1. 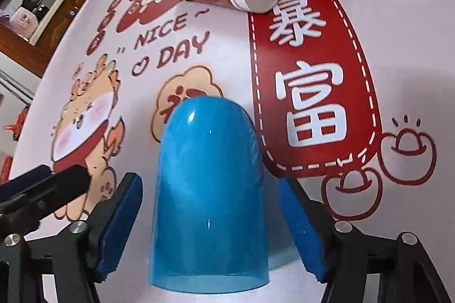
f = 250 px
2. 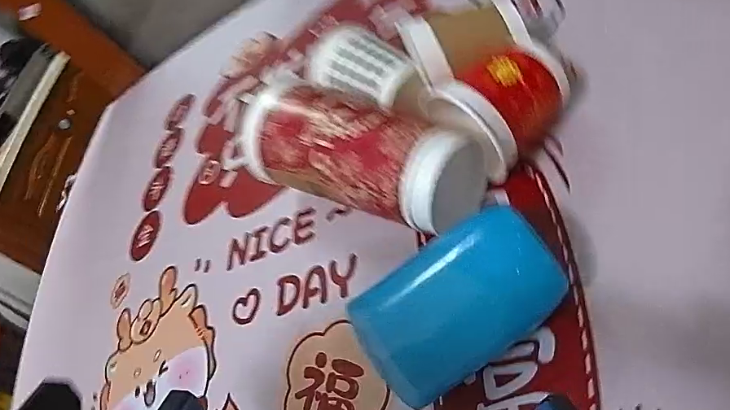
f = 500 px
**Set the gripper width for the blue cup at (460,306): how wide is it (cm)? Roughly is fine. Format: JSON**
{"estimate_cm": 7}

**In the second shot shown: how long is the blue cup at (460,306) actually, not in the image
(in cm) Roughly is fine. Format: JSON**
{"estimate_cm": 11}

